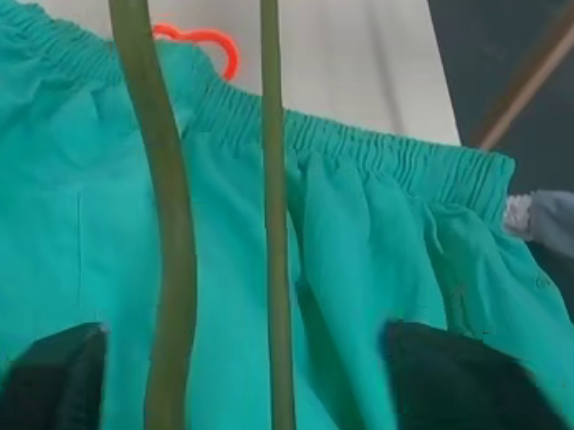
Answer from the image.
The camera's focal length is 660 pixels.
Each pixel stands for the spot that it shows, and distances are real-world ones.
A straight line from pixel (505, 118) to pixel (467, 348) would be 918 mm long.
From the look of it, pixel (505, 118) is 956 mm from the camera.
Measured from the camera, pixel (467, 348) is 92 mm away.
